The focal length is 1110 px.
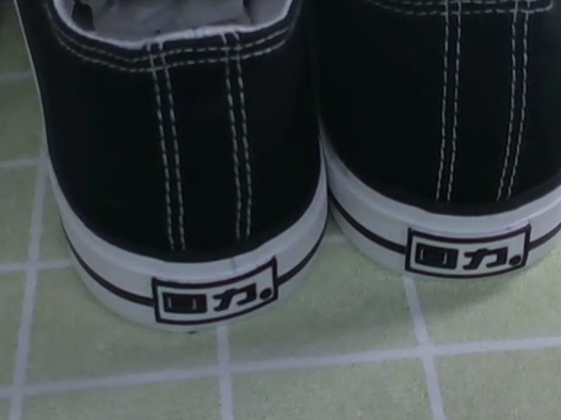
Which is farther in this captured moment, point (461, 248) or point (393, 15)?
point (461, 248)

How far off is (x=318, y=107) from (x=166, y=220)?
53 mm

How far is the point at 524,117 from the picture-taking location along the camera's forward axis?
0.254 m

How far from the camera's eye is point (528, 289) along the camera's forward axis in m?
0.294

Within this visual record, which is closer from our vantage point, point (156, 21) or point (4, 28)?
point (156, 21)

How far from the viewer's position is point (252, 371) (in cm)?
28.0

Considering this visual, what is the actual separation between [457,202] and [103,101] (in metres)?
0.089

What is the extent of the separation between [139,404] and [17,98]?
131mm

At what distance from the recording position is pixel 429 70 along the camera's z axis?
247mm

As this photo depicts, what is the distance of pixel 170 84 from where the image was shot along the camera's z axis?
0.235 meters

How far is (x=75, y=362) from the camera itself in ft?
0.937

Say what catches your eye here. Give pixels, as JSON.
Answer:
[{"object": "black lace-up sneakers", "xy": [313, 64]}]

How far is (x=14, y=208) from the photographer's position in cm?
32.7

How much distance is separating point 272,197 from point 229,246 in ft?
0.052

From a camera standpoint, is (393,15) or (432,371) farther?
(432,371)

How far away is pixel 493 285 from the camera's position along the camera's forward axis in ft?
0.970

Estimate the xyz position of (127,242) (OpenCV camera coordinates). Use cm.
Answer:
(-3.6, 0.8, 26.6)

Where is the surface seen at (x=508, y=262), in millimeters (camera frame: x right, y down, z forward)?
(58, 13, 286)
